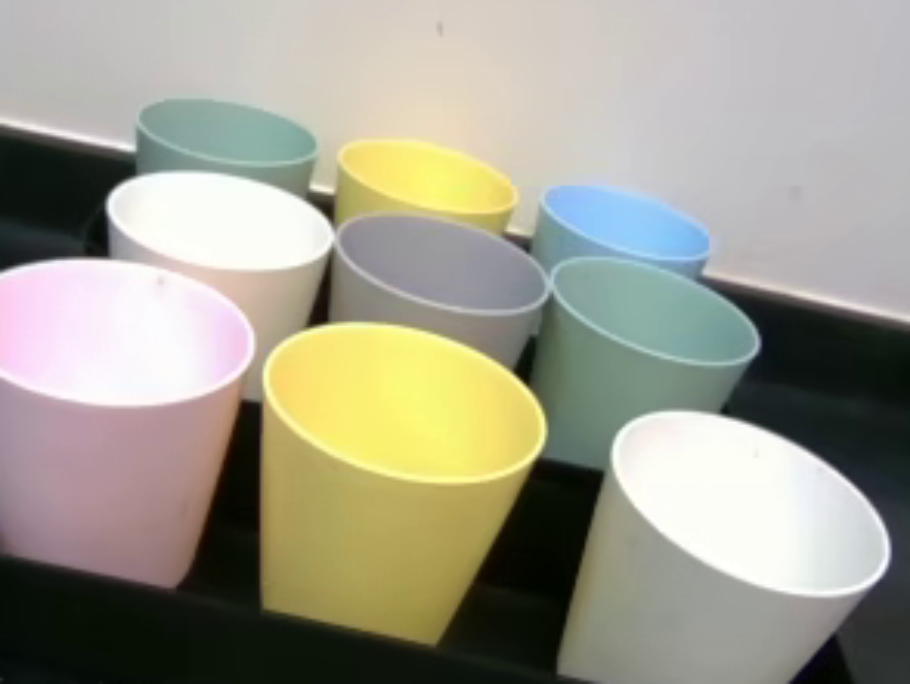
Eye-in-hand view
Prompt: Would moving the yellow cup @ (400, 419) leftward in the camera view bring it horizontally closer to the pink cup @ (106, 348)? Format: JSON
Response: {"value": "yes"}

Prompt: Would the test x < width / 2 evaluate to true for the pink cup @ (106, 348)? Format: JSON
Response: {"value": "yes"}

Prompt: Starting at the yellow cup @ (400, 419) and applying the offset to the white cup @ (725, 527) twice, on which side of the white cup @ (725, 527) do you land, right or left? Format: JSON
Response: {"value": "right"}

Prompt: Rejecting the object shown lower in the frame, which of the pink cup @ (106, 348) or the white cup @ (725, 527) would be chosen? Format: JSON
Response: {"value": "the pink cup"}

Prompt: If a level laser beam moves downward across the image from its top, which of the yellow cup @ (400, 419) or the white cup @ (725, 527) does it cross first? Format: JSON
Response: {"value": "the yellow cup"}

